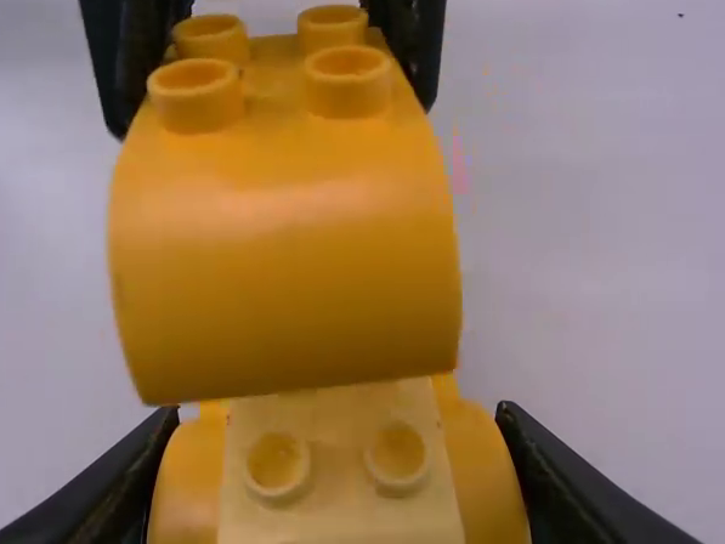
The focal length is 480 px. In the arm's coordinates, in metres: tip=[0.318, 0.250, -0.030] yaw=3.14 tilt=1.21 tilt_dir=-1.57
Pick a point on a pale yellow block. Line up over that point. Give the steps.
Pale yellow block: pixel (332, 504)
Going straight down, the gripper lands at: (341, 432)
Error right in the picture ≈ -0.001 m
Error up in the picture ≈ -0.021 m
Picture right, in the arm's axes = (cos(yaw), sin(yaw)) = (cos(3.14), sin(3.14)) = (-1.000, 0.002)
Picture up, in the arm's axes = (-sin(yaw), cos(yaw)) = (-0.002, -1.000)
Move = error right × picture right + error up × picture up = -0.001 × (-1.000, 0.002) + (-0.021) × (-0.002, -1.000) = (0.001, 0.021) m
Goal = tip + move = (0.318, 0.250) + (0.001, 0.021) = (0.319, 0.271) m
Length of the move = √(0.001² + 0.021²) = 0.021 m
Lined up before the move (within 0.02 m)? 0.021 ≥ 0.02, so no
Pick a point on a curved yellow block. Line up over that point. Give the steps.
Curved yellow block: pixel (283, 251)
Going straight down, the gripper lands at: (341, 432)
Error right in the picture ≈ -0.004 m
Error up in the picture ≈ -0.008 m (as if seen from straight overhead; perspective puts the point's pixel above the landing spot)
Picture right, in the arm's axes = (cos(yaw), sin(yaw)) = (cos(3.14), sin(3.14)) = (-1.000, 0.002)
Picture up, in the arm's axes = (-sin(yaw), cos(yaw)) = (-0.002, -1.000)
Move = error right × picture right + error up × picture up = -0.004 × (-1.000, 0.002) + (-0.008) × (-0.002, -1.000) = (0.004, 0.008) m
Goal = tip + move = (0.318, 0.250) + (0.004, 0.008) = (0.322, 0.258) m
Length of the move = √(0.004² + 0.008²) = 0.009 m
Lined up before the move (within 0.02 m)? 0.009 < 0.02, so yes
